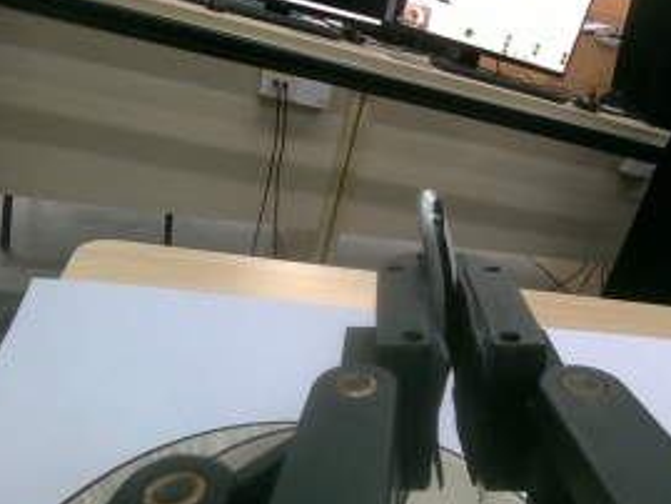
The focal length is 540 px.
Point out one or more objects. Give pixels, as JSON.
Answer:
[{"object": "spoon", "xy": [432, 235]}]

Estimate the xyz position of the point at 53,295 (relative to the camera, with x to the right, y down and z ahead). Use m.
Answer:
(-0.150, 0.024, 0.304)

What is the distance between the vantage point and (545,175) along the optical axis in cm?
157.2

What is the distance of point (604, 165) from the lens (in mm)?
1601

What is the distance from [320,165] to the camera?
1391mm

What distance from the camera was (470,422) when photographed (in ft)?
0.279

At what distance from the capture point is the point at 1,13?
1100 mm

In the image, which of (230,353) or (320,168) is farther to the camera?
(320,168)

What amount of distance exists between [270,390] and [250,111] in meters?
1.099

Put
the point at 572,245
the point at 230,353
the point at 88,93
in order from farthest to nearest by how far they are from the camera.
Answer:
1. the point at 572,245
2. the point at 88,93
3. the point at 230,353

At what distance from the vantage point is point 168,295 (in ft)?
1.071

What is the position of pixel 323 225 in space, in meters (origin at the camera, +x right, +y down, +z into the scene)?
(-0.030, -0.069, 1.473)

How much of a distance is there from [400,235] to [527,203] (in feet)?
1.341

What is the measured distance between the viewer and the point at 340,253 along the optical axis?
1.550 m

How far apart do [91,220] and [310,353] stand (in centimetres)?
161.7

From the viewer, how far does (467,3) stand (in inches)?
62.28

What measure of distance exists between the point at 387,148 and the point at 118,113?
64.2cm

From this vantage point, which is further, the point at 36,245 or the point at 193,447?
the point at 36,245
